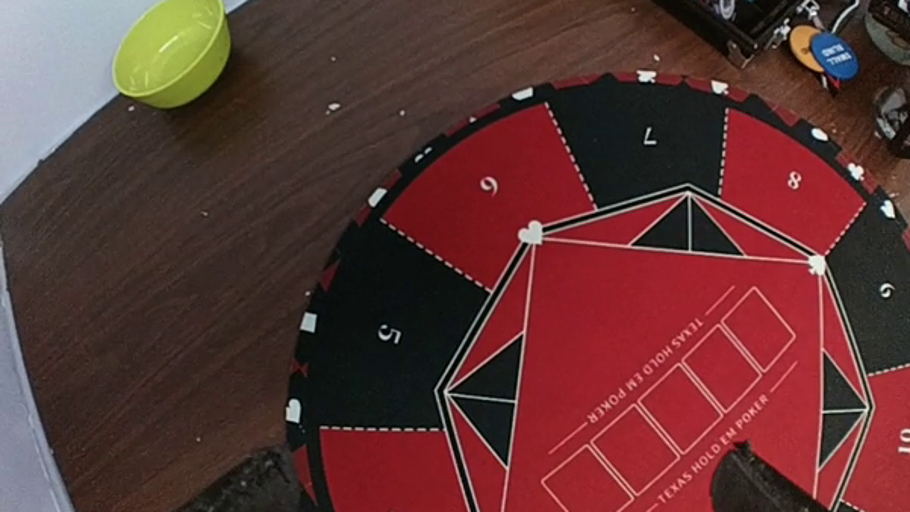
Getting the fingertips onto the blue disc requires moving 11 inches to the right, 3 inches up and 13 inches forward.
